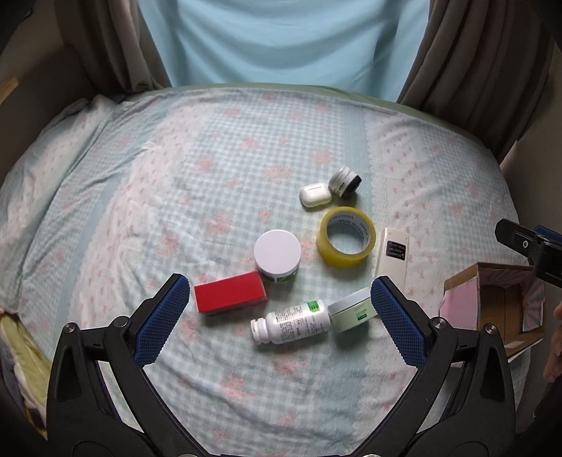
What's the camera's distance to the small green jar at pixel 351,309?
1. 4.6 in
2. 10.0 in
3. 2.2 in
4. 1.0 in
2
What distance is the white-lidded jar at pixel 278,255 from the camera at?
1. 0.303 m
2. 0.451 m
1
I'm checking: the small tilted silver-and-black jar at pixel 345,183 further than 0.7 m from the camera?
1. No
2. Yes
1
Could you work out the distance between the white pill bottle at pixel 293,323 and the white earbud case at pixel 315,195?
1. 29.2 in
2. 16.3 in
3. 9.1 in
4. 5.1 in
3
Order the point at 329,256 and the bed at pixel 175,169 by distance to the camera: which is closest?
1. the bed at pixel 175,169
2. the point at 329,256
2
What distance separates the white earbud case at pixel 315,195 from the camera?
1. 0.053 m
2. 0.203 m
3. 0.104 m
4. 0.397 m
4
